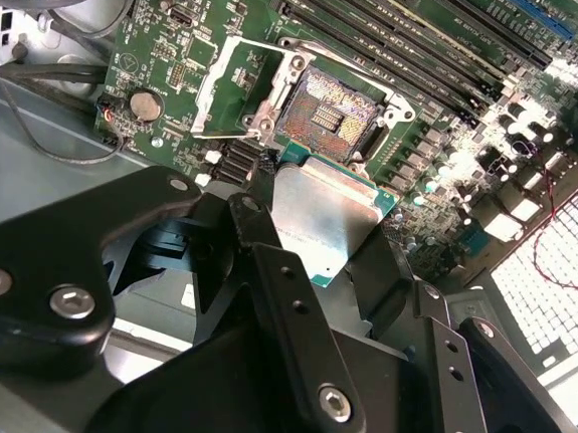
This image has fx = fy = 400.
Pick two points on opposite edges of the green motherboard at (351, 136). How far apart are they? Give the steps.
True size: about 31.0 cm
Opposite edges: (125, 136), (568, 136)
Apparent size = 568 - 125 = 443 px
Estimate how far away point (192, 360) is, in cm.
6.8
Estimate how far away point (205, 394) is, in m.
0.063
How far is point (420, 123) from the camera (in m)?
0.273
